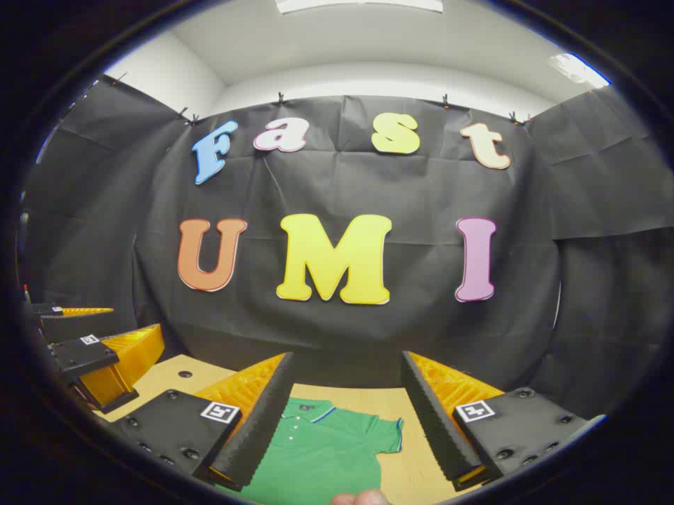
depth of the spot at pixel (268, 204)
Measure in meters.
I'd say 0.746 meters.
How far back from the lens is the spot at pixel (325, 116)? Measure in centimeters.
The camera is 81.8 centimeters from the spot at pixel (325, 116).
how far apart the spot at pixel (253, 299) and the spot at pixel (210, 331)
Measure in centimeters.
Close to 24.0 centimeters.
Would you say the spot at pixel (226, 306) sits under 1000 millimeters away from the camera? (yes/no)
yes
